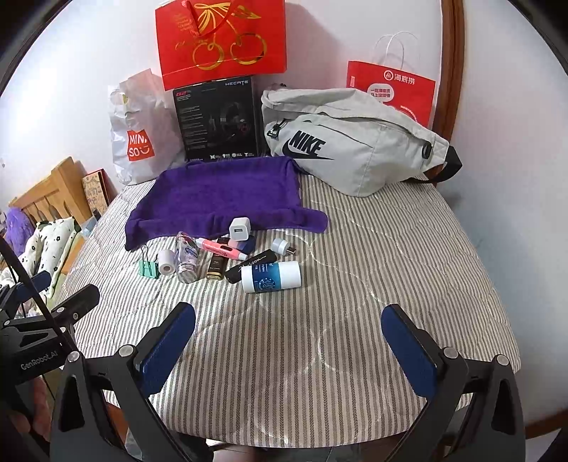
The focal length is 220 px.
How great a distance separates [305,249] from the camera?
0.342m

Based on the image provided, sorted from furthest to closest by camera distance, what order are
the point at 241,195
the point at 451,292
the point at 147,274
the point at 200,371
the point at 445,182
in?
1. the point at 445,182
2. the point at 241,195
3. the point at 147,274
4. the point at 451,292
5. the point at 200,371

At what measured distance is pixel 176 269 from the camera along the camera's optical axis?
0.957ft

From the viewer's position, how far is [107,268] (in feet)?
1.055

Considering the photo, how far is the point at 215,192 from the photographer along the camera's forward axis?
451 mm

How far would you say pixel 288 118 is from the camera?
0.467 m

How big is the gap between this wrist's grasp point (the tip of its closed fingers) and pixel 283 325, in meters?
0.145

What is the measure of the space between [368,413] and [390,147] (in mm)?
400

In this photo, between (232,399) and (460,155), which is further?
(460,155)

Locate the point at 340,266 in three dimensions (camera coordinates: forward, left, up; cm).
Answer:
(31.8, -7.7, -3.6)

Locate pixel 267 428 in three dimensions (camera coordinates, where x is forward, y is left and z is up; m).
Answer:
(0.171, 0.022, -0.200)

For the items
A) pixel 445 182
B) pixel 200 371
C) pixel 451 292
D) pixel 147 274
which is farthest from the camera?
pixel 445 182

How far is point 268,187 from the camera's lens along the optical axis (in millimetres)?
453

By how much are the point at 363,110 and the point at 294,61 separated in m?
0.279

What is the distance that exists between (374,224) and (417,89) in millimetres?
396

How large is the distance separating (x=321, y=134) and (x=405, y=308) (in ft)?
1.158

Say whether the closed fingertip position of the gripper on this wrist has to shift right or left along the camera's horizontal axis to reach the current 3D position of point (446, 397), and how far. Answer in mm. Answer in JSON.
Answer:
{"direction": "right", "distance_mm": 48}

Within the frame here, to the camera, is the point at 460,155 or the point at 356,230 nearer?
the point at 356,230

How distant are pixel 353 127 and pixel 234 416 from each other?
18.99 inches

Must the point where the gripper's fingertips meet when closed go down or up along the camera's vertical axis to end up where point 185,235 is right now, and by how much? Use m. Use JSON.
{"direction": "up", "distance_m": 0.047}

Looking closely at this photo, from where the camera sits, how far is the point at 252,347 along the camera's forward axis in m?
0.238

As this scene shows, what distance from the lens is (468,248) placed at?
1.083ft

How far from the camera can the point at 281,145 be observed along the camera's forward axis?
1.604ft

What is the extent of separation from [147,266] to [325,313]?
28.8cm

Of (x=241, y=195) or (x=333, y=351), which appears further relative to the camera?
(x=241, y=195)

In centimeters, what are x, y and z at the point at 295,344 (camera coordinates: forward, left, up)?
(24.0, -0.8, -12.3)

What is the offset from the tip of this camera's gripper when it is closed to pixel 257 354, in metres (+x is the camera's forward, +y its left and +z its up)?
(0.103, 0.038, -0.096)
